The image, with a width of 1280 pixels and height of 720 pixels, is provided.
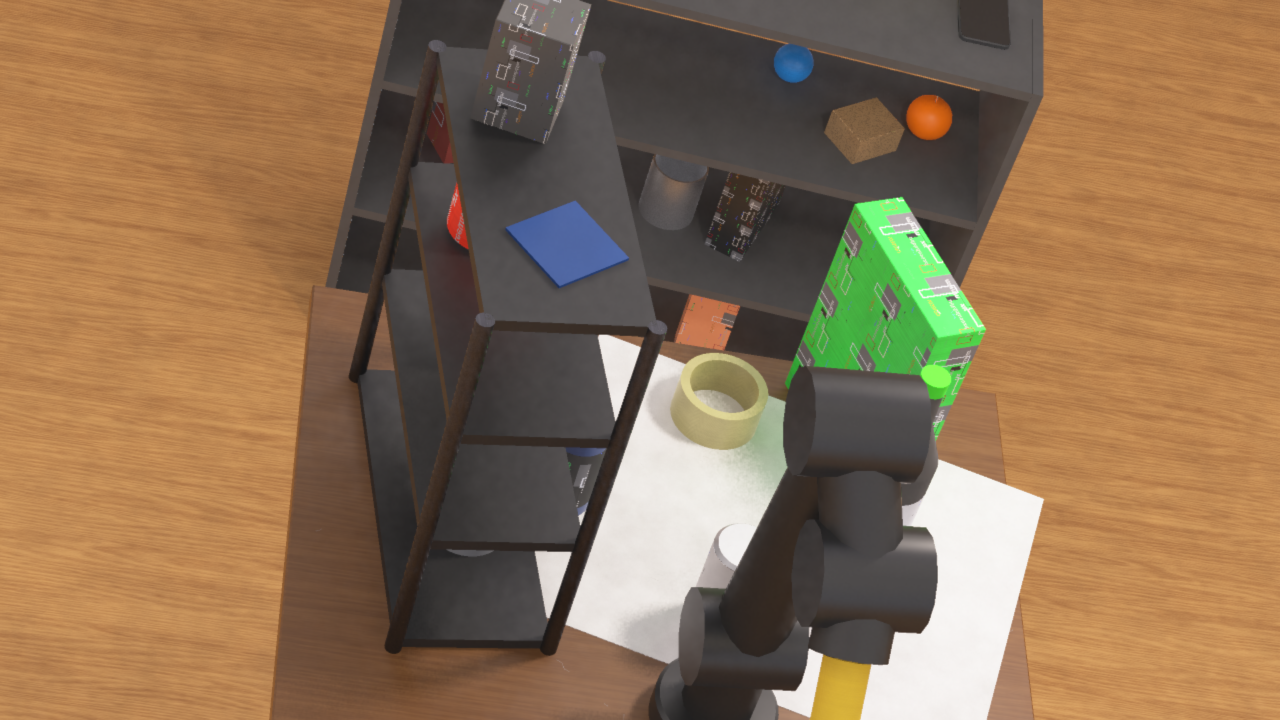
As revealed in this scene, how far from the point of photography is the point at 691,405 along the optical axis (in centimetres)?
324.7

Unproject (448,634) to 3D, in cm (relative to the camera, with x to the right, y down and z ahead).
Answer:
(-18.7, 26.8, 300.2)

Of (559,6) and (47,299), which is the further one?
(47,299)

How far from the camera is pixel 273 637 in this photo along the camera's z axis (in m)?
4.164

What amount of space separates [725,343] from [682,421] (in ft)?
4.480

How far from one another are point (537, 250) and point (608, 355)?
1.987ft

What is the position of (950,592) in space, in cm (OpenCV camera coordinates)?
(32.4, 24.3, 321.0)

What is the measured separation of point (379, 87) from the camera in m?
4.229

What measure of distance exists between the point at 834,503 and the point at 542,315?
30.4cm

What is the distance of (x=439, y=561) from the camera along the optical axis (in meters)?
3.063

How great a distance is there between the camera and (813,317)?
3.284 metres

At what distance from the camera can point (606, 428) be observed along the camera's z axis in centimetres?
282.1

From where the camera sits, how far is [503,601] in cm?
304.6

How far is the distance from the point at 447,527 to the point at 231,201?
75.49 inches

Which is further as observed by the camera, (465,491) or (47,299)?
(47,299)

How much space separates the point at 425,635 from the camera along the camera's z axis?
2.994 metres

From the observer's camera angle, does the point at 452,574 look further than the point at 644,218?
No

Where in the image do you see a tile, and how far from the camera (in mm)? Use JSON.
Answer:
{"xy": [567, 244], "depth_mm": 2750}
